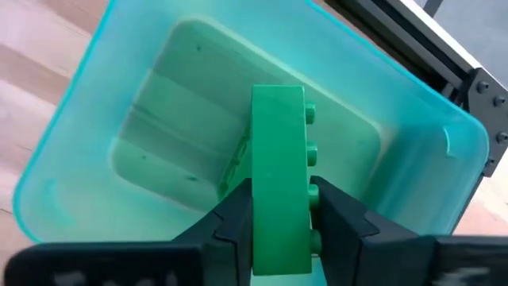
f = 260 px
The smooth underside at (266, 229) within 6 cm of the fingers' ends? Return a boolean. True
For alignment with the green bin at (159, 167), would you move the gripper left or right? left
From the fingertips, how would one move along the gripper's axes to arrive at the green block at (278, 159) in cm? 0.4 left; 1.9 up; 1.4 back
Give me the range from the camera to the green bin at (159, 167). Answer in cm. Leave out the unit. 15.9
